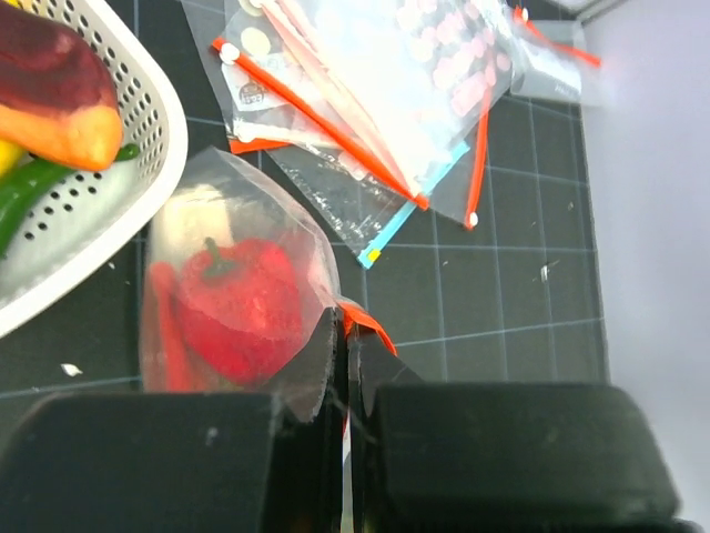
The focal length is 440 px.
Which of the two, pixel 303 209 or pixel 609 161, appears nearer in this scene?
pixel 303 209

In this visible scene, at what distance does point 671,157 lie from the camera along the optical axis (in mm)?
661

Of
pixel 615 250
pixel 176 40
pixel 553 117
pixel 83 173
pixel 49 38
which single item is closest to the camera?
pixel 49 38

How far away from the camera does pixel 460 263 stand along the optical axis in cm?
53.1

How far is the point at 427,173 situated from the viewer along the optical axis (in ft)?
1.638

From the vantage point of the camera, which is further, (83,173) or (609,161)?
(609,161)

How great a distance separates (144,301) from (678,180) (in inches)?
29.32

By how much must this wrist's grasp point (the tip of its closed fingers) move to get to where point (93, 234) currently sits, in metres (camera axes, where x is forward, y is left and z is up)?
(0.158, 0.183, 0.042)

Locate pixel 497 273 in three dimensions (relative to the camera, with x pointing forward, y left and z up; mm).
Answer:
(565, -184, -6)

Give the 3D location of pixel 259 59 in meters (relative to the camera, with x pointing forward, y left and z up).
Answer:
(0.410, 0.092, 0.198)

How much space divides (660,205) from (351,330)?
29.15 inches

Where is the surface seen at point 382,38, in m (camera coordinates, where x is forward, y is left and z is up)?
(0.490, -0.030, 0.261)

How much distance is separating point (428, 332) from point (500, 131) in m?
0.305

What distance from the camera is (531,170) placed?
62.7 cm

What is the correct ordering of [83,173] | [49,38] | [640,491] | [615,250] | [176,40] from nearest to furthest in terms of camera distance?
[640,491]
[49,38]
[83,173]
[176,40]
[615,250]

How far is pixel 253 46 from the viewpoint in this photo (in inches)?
16.11

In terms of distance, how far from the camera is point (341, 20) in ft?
1.521

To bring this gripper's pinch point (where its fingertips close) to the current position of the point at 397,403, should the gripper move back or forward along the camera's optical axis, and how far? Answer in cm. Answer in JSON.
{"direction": "back", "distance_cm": 11.5}

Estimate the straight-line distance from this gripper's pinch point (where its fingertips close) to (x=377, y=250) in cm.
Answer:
31.2

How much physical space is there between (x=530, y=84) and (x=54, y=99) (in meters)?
0.583

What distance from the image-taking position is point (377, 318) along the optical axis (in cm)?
45.8

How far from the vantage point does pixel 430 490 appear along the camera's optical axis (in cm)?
3.0

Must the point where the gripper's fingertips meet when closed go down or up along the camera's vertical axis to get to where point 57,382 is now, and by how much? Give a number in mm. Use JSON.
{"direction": "down", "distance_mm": 62}

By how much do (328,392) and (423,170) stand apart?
1.454 feet

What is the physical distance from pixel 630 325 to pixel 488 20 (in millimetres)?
528

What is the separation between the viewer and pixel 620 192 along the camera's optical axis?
2.377 ft
